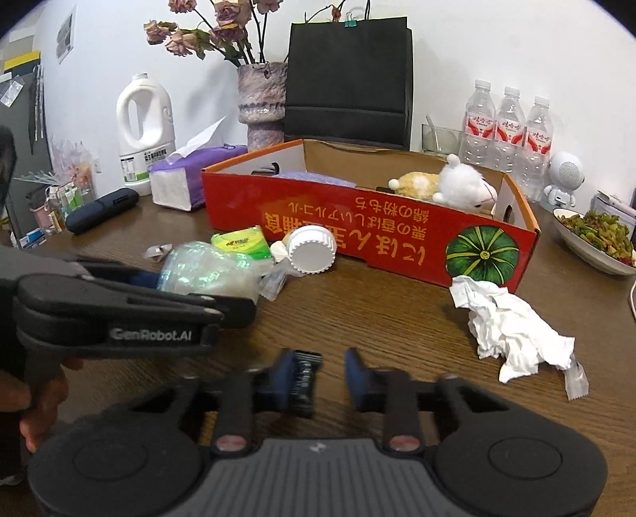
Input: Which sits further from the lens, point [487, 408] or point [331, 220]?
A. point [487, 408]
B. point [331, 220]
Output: B
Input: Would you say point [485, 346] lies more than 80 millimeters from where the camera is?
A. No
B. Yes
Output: B
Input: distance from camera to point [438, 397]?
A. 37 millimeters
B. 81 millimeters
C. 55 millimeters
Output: B
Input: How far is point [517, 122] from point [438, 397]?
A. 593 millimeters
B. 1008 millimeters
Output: A
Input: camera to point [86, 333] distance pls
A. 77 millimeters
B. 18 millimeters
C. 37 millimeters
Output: A
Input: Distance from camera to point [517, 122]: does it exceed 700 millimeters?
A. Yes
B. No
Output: B
